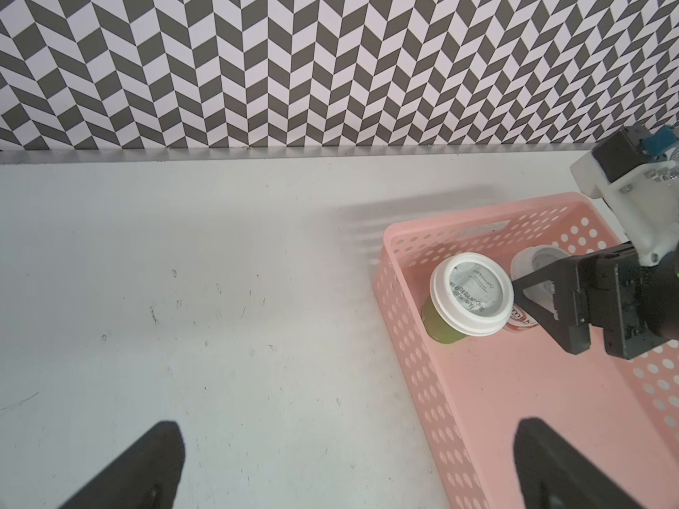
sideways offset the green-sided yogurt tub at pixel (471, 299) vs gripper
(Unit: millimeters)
127 mm to the right.

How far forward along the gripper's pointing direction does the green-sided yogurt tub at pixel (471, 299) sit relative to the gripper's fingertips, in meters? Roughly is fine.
0.19 m.

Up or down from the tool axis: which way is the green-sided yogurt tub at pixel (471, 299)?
To aim directly at the green-sided yogurt tub at pixel (471, 299), the end effector must shift, in its own frame, down.

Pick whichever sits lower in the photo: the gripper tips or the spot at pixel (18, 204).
In the photo, the gripper tips appear lower than the spot at pixel (18, 204).

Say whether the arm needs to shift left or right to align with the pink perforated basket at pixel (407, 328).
Should be right.

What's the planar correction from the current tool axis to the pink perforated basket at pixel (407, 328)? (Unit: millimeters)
Move 69 mm to the right and 122 mm down.

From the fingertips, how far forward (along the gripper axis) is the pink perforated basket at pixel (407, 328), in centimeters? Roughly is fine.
It's 17 cm.

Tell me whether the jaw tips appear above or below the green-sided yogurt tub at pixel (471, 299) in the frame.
The jaw tips appear below the green-sided yogurt tub at pixel (471, 299) in the frame.

